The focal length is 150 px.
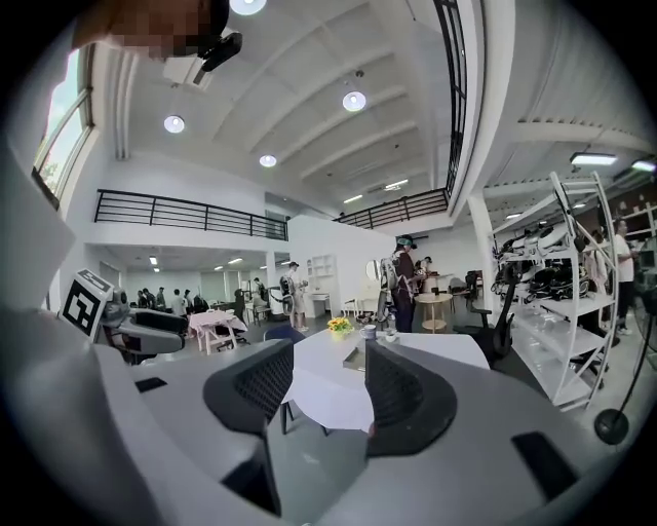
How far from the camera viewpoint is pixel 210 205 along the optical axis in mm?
3842

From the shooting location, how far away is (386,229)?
17.648 feet

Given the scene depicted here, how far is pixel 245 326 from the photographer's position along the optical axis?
2.17 meters

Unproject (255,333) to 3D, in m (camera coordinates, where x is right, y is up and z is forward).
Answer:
(-1.869, -1.704, 3.496)

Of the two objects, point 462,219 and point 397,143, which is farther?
point 397,143

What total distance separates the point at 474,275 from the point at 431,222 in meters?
2.40

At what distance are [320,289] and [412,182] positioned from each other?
7.61 meters

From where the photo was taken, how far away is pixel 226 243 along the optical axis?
4106mm

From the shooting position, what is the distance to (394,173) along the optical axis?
6.97m

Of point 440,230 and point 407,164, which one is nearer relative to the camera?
point 440,230

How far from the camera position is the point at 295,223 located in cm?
575.4

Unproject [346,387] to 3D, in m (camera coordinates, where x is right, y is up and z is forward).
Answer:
(0.073, -0.533, 0.572)

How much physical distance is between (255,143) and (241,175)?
1264 millimetres

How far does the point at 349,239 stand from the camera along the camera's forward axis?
178.94 inches

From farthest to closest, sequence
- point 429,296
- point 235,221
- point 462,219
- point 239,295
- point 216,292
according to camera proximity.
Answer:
1. point 216,292
2. point 235,221
3. point 462,219
4. point 239,295
5. point 429,296

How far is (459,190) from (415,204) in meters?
2.52

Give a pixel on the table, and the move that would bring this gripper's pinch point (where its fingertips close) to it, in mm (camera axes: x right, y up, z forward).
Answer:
[322, 385], offset (-24, -494, 496)

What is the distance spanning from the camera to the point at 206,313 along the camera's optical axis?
2434 millimetres
